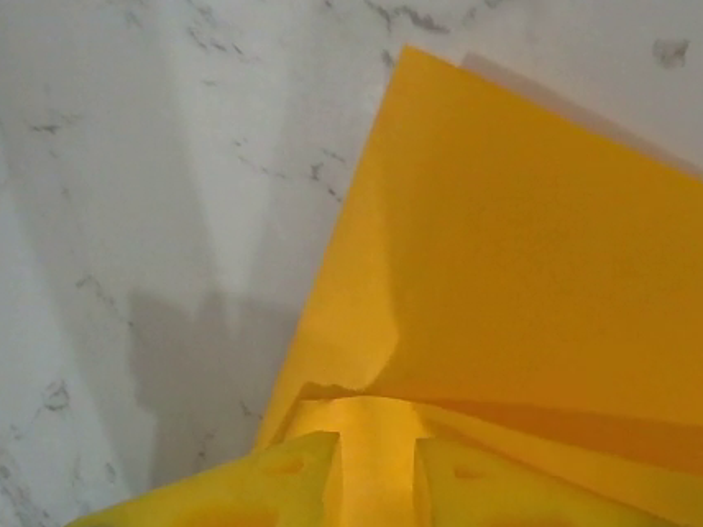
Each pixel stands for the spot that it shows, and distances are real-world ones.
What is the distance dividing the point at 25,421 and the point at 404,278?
14.1 cm

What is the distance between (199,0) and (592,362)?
97 mm

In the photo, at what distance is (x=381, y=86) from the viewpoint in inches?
4.01

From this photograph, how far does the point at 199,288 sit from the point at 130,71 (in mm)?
50

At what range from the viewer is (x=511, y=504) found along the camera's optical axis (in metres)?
0.072

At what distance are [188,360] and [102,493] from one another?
0.055 meters

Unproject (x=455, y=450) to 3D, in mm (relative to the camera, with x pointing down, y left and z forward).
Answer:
(24, -14, 85)

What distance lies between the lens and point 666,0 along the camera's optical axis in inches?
2.98

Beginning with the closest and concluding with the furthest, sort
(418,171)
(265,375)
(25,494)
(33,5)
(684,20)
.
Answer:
(684,20)
(418,171)
(265,375)
(33,5)
(25,494)

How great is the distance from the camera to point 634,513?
0.069 meters

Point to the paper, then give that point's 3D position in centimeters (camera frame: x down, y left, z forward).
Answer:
(590, 263), at (0.0, -3.1, 8.4)

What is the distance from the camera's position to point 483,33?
3.56 inches

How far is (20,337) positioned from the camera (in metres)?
0.184

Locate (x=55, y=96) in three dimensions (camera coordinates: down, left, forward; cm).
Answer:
(-4.1, 7.2, 15.8)

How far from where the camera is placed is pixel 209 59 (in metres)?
0.124

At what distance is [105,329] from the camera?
6.22 inches

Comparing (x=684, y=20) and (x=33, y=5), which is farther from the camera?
(x=33, y=5)

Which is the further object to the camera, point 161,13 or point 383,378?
point 161,13
